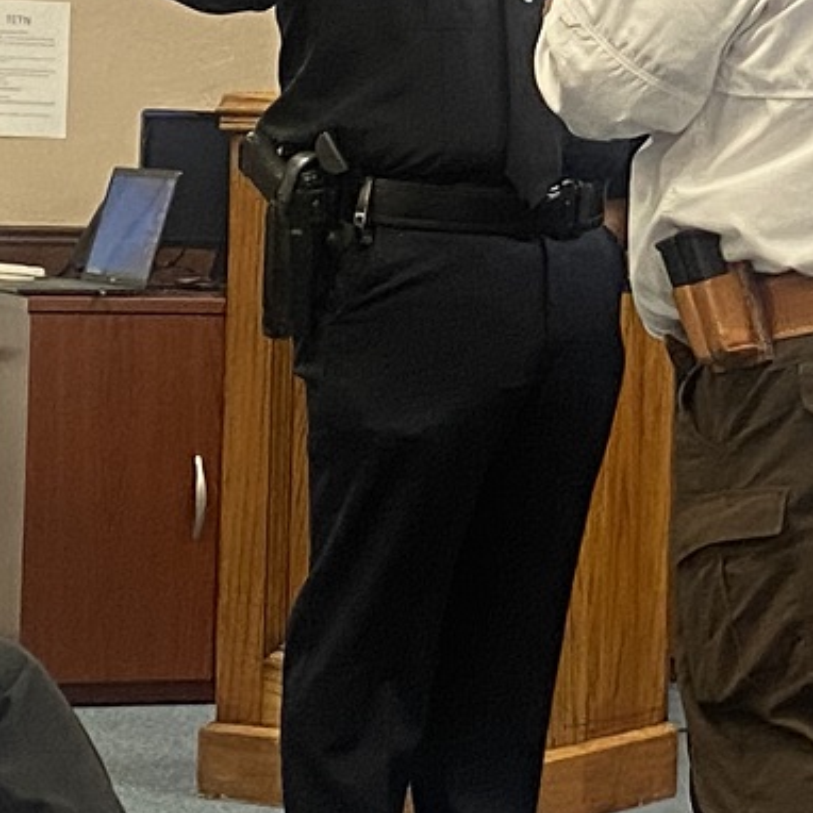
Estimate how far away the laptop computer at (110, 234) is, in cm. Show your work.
Edges: (41, 284), (177, 173)
True span ~ 33.4 cm
Span in pixels = sqrt((177 - 41)**2 + (284 - 173)**2) = 176 px
Focal length ~ 2600 px
Distance = focal length * true span / span in pixels = 2600 * 33.4 / 176 = 493.4 cm
